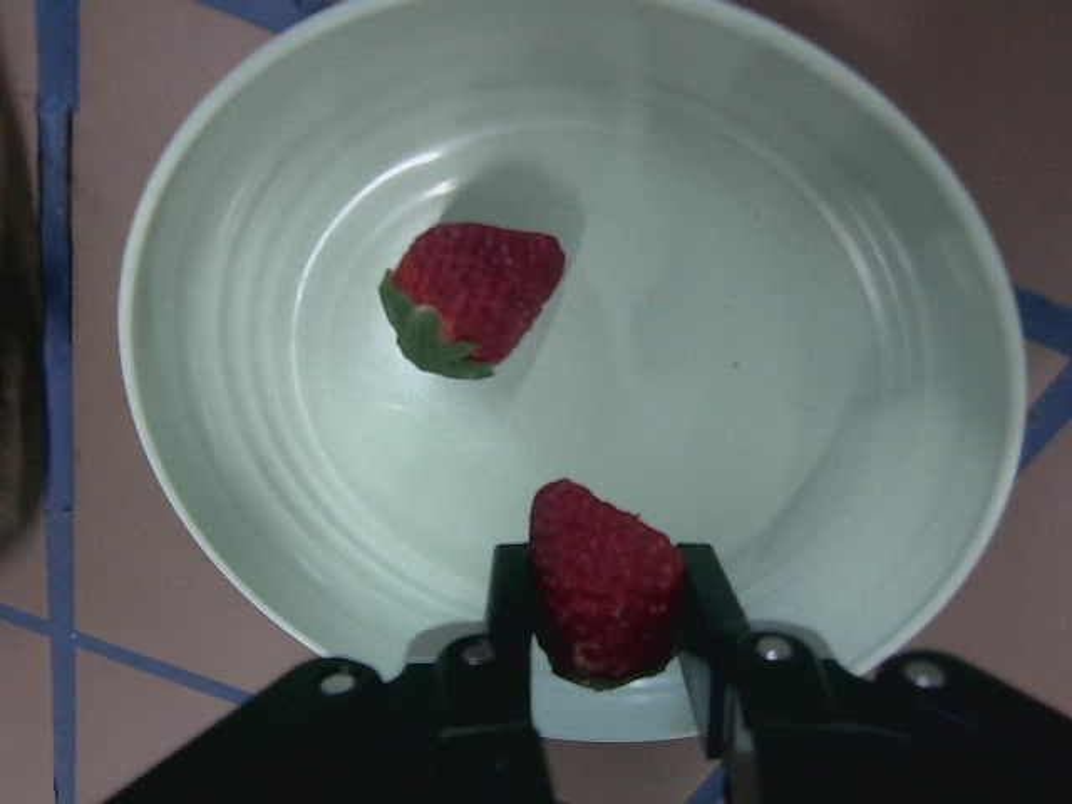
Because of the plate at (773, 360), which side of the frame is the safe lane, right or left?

Left

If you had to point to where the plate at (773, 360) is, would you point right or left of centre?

Right

